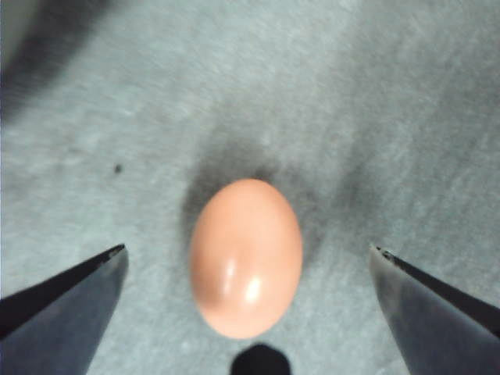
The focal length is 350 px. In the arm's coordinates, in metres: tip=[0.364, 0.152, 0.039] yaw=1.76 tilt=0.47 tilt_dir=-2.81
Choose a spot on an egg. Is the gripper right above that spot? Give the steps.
Egg: pixel (246, 258)
Spot straight below the gripper: (255, 254)
Offset right in the picture ≈ -0.002 m
Offset up in the picture ≈ 0.000 m
Picture right, in the arm's axes = (cos(yaw), sin(yaw)) = (cos(1.76), sin(1.76)) = (-0.188, 0.982)
Picture up, in the arm's axes = (-sin(yaw), cos(yaw)) = (-0.982, -0.188)
Move = offset right * picture right + offset up * picture up = -0.002 * (-0.188, 0.982) + 0.000 * (-0.982, -0.188) = (0.000, -0.002) m
New position = tip + move = (0.364, 0.152) + (0.000, -0.002) = (0.364, 0.150) m
Length of the move = sqrt(0.000^2 + (-0.002)^2) = 0.002 m
Lined up (within 0.02 m)? 0.002 < 0.02, so yes
